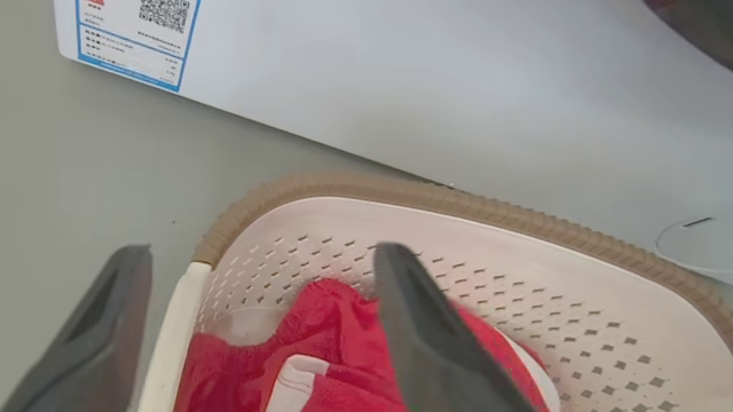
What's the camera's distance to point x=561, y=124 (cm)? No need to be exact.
33 cm.
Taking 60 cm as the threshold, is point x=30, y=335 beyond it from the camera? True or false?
False.
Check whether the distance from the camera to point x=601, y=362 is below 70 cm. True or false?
True.
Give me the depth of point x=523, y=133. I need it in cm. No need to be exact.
34 cm.
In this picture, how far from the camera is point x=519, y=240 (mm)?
272 mm.
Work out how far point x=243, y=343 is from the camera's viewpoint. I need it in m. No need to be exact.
0.31 m.
